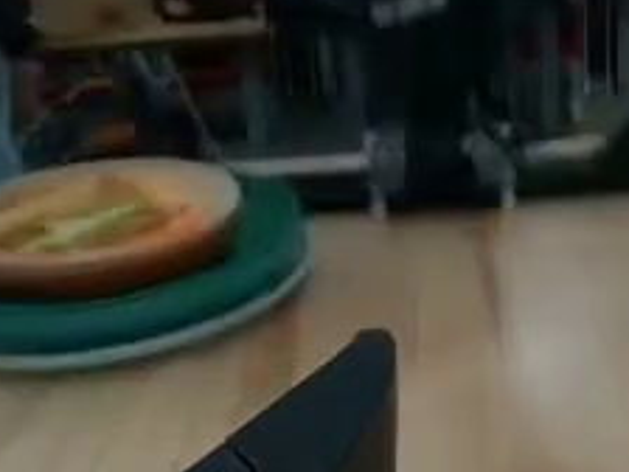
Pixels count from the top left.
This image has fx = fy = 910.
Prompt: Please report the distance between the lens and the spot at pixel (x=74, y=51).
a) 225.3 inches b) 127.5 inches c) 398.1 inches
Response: b)

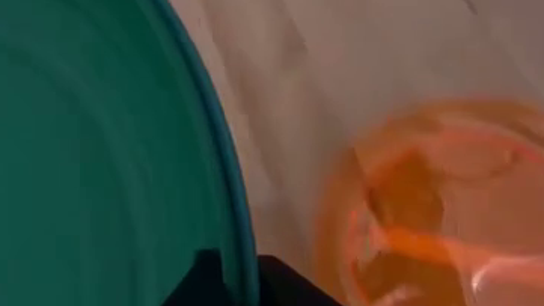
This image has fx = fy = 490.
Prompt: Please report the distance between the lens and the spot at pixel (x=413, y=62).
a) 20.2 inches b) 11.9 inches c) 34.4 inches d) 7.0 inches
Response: b)

